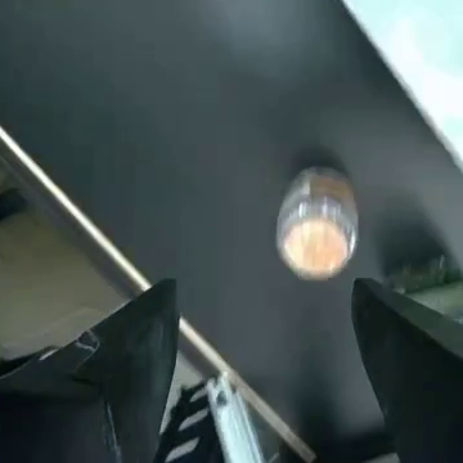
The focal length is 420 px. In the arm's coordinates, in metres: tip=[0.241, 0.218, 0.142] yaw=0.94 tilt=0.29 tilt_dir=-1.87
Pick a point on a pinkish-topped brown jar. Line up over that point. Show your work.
Pinkish-topped brown jar: at (317, 237)
Going straight down, the gripper lands at: (325, 149)
Error right in the image ≈ 0.004 m
Error up in the image ≈ -0.023 m
Image right, in the arm's axes = (cos(yaw), sin(yaw)) = (cos(0.94), sin(0.94)) = (0.590, 0.808)
Image up, in the arm's axes = (-sin(yaw), cos(yaw)) = (-0.808, 0.590)
Move = error right × image right + error up × image up = 0.004 × (0.590, 0.808) + (-0.023) × (-0.808, 0.590) = (0.021, -0.010) m
Goal = tip + move = (0.241, 0.218) + (0.021, -0.010) = (0.262, 0.208) m
Distance to move = √(0.021² + (-0.010)²) = 0.023 m
Already lined up (within 0.02 m)? 0.023 ≥ 0.02, so no
